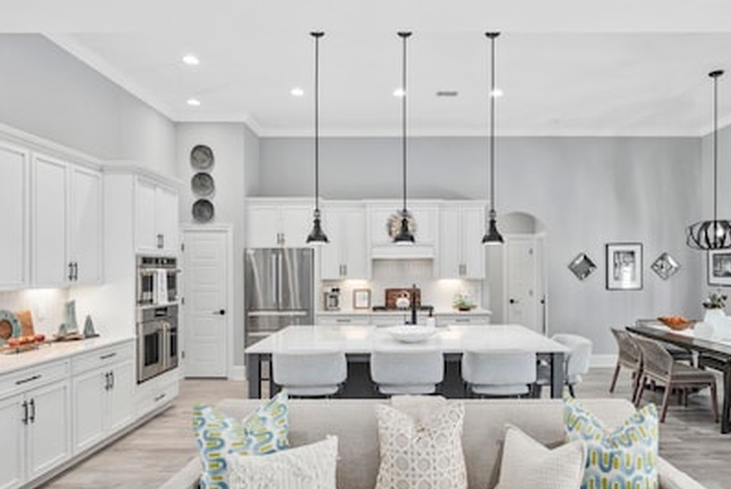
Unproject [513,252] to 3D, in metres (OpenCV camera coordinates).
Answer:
(2.25, 0.13, 8.88)

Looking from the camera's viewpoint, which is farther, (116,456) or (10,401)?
(116,456)

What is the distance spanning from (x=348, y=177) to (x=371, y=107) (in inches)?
53.4

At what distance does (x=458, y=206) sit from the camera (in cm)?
783

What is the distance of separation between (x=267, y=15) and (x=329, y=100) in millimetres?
3417

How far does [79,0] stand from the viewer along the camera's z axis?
334 centimetres

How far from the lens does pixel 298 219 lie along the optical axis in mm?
7758

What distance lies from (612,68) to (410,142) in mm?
3134

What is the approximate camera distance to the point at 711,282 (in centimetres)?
757

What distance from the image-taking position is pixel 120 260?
5.33 metres

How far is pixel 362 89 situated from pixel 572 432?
4.75 m

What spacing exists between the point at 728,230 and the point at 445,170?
3603 millimetres

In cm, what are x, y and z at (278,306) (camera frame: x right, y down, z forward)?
(-108, 78, 754)

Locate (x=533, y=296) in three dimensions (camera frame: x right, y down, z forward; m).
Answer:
(2.44, 0.76, 8.44)

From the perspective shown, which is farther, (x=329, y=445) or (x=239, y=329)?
(x=239, y=329)

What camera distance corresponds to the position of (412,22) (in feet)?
11.5

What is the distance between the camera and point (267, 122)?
797 cm

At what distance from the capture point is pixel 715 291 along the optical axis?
7474mm

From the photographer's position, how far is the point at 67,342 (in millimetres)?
4733

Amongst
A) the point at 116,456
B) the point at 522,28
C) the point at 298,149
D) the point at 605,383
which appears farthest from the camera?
the point at 298,149

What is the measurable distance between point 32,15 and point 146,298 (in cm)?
270

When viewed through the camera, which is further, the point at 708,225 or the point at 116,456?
the point at 708,225

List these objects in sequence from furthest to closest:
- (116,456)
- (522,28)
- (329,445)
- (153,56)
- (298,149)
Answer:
(298,149)
(153,56)
(116,456)
(522,28)
(329,445)
